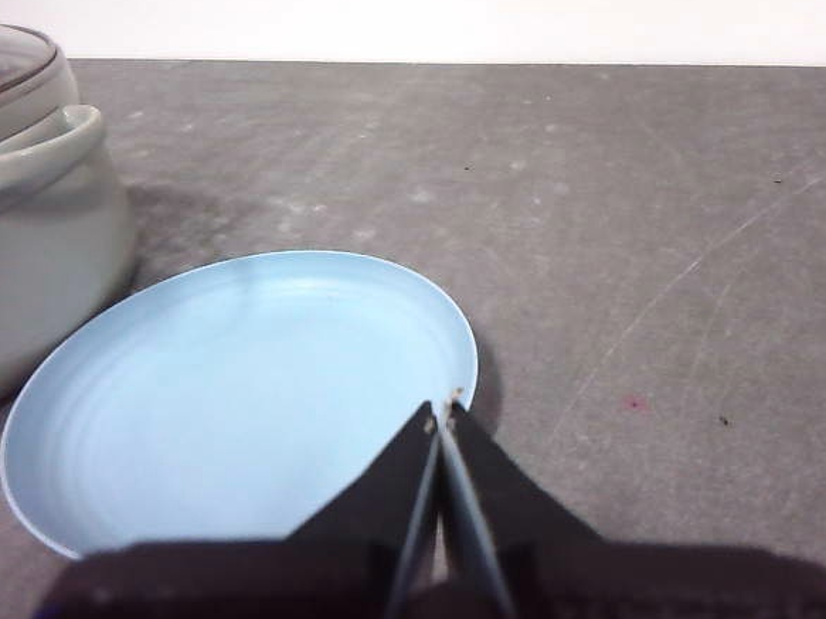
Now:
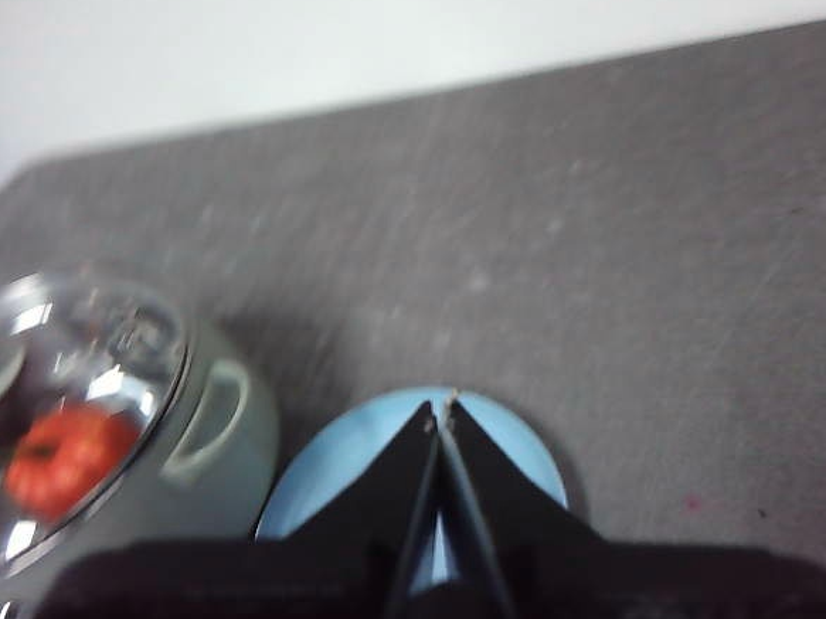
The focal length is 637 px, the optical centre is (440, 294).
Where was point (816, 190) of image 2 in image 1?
[801, 170]
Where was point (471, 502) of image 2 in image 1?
on the gripper
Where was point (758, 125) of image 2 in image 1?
[743, 121]
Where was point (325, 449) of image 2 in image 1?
[181, 293]
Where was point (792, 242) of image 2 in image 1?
[774, 203]
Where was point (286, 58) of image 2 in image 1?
[272, 1]
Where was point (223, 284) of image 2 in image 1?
[128, 164]
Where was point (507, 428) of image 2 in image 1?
[419, 297]
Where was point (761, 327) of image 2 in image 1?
[734, 261]
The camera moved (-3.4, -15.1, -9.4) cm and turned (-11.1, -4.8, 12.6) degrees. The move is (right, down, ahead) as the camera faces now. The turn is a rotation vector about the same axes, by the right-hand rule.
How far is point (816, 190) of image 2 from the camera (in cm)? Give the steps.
Match in image 1: (801, 170)
Lens distortion: small
Corrected for the turn = (801, 170) rotated by (11.1, 4.8, -12.6) degrees = (850, -70)
Parallax in y = -70 - 190 = -260 px
Pixels from centre = -70 - 294 = -364 px
Depth = (focal length * move down - pixels from centre * move ahead) / parallax = (637 * (-15.1) - (-364) * (-9.4)) / (-260) = (-9618.7 - 3421.6) / (-260) = -13040.3 / (-260) = 50.2 cm
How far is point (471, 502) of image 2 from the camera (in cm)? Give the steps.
Match in image 1: it moves with the camera, so can't triangulate
Depth ~ 8.9 cm
